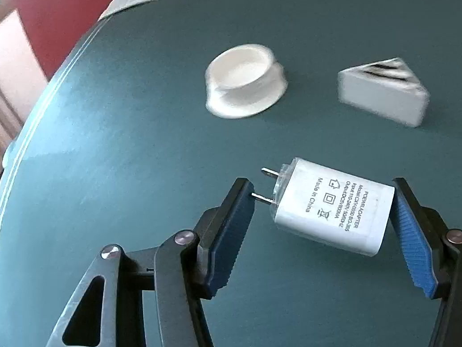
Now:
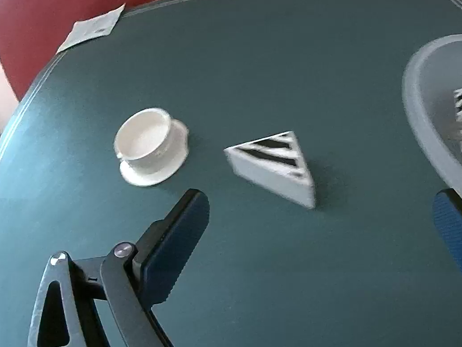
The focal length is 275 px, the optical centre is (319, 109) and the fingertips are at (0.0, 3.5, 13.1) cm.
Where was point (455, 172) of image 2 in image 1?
out of view
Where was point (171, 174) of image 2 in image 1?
[272, 103]
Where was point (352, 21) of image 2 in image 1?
out of view
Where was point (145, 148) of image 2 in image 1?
[244, 78]
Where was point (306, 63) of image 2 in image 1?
[380, 18]
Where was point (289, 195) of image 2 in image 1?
[394, 114]
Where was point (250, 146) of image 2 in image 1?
[364, 69]
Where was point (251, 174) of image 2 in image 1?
[360, 96]
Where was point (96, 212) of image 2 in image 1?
[178, 149]
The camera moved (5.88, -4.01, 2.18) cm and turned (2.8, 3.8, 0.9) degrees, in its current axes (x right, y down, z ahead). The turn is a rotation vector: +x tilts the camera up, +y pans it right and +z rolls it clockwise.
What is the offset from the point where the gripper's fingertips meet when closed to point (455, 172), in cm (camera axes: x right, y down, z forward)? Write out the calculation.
Same point in image 1: out of view, so can't triangulate
Depth ≈ 13.6 cm
Right of the camera ≈ 7.5 cm
Down from the camera ≈ 3.5 cm
From the fingertips = (right, down, depth) - fingertips = (7.5, 3.5, 13.6) - (0.0, 3.5, 13.1) = (7.5, 0.0, 0.5) cm
Between the fingers? no
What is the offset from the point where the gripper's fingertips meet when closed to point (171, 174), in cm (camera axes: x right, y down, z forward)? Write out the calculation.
Same point in image 1: (272, 103)
Lens distortion: too large to triangulate
Depth ≈ 17.4 cm
Right of the camera ≈ -10.7 cm
Down from the camera ≈ 4.7 cm
From the fingertips = (right, down, depth) - fingertips = (-10.7, 4.7, 17.4) - (0.0, 3.5, 13.1) = (-10.7, 1.2, 4.3) cm
Between the fingers? no
